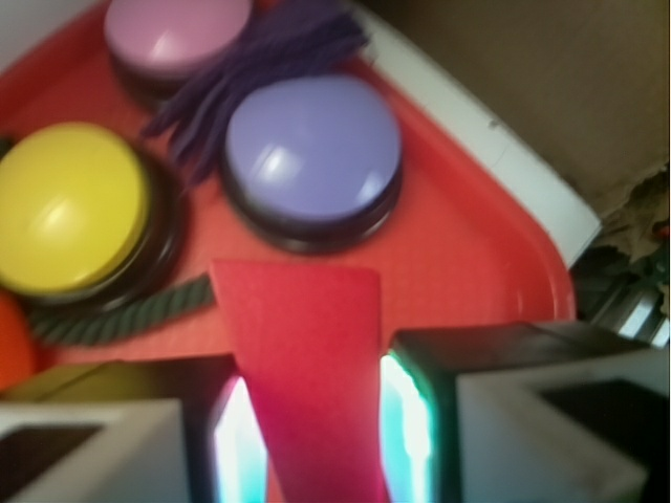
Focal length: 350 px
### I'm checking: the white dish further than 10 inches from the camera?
No white dish in view.

### Are the camera and point (266,154) separated by more than 3 inches?
Yes.

### Find the purple-blue button. Give the pixel, then the depth in inches.
(312,157), 5.3 inches

### How far is point (467,170) located from point (288,96)? Measure in inches.
3.4

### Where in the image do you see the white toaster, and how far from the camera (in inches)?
Not in this picture.

